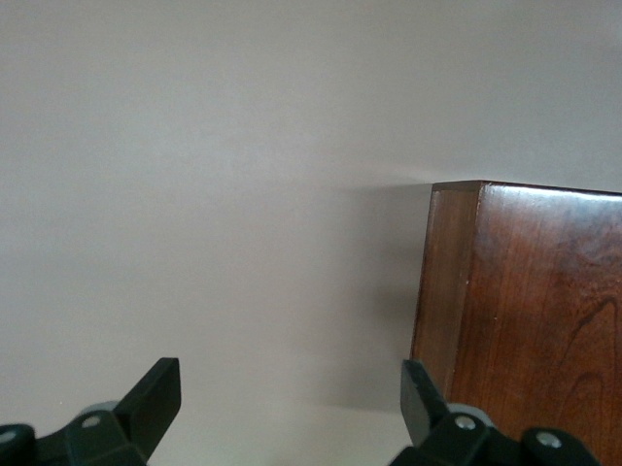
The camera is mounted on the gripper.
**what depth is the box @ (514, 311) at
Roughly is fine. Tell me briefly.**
Maybe 42 cm.

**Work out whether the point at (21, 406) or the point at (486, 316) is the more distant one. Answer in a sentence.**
The point at (21, 406) is more distant.

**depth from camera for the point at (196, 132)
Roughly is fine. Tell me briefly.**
Somewhere near 63 cm.

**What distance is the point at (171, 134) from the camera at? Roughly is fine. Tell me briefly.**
About 63 cm.

